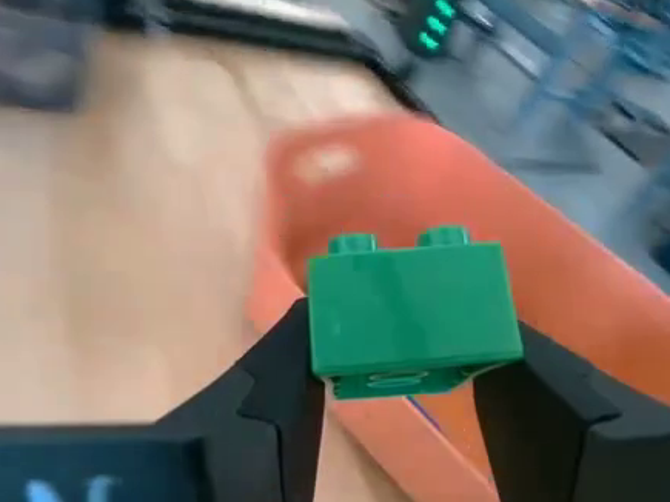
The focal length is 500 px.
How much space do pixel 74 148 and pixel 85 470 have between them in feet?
1.401

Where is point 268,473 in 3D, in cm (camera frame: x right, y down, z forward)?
(-0.8, 2.7, 6.1)

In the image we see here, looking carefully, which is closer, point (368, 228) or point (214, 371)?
point (214, 371)

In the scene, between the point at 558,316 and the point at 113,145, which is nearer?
the point at 558,316

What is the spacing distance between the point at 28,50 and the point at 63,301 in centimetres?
19.1

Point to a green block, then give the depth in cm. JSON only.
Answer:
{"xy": [416, 314], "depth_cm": 7.7}

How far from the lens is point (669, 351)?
326mm

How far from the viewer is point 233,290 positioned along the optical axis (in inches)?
14.07

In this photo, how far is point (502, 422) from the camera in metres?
0.080

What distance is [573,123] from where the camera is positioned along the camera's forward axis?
3446mm

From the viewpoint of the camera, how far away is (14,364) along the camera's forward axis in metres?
0.264

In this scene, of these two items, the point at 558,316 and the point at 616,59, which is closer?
the point at 558,316

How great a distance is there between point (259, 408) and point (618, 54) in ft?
12.155

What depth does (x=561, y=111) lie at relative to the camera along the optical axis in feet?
10.951

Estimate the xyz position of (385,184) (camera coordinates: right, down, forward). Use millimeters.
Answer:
(38, -49, 365)

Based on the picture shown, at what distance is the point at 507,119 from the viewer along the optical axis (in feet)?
10.704

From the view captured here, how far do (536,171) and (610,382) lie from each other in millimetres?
2982

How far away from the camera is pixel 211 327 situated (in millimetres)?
328
